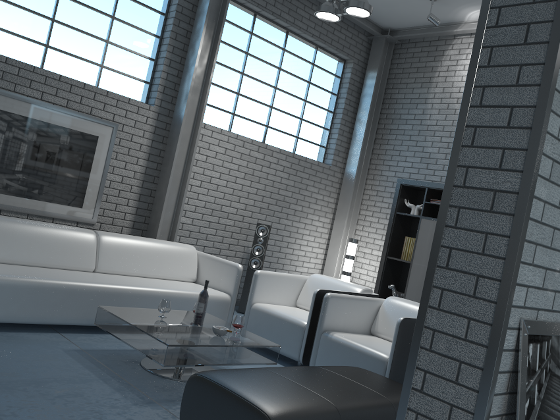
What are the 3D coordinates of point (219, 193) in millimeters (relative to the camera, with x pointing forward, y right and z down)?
(6734, -700, -194)

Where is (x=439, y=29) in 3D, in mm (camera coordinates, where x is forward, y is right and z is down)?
(7381, 2040, -2301)

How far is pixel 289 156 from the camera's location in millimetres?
7398

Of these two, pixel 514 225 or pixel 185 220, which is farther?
pixel 185 220

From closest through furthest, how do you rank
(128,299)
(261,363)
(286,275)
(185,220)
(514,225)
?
(514,225), (261,363), (128,299), (286,275), (185,220)

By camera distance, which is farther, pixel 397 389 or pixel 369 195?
pixel 369 195

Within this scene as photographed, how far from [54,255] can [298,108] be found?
3.97 metres

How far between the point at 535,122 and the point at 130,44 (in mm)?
4951

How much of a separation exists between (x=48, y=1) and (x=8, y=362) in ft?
11.4

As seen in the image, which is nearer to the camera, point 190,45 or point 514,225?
point 514,225

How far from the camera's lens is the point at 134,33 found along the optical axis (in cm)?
599

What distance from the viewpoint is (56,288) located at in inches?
164

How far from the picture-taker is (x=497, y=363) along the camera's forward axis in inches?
72.2

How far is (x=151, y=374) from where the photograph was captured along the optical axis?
3.73 metres

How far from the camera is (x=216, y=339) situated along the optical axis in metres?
3.74

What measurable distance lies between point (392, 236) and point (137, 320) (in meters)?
3.91

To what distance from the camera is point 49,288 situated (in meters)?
4.14

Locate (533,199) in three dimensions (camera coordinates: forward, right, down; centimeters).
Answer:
(187, 82, -4)

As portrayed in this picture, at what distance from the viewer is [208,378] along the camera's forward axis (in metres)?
2.78

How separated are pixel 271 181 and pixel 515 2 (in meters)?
5.36

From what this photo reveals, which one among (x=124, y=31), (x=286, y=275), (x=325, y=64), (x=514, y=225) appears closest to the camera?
(x=514, y=225)

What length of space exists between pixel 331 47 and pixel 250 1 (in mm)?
1421

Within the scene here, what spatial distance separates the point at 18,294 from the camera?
13.1ft
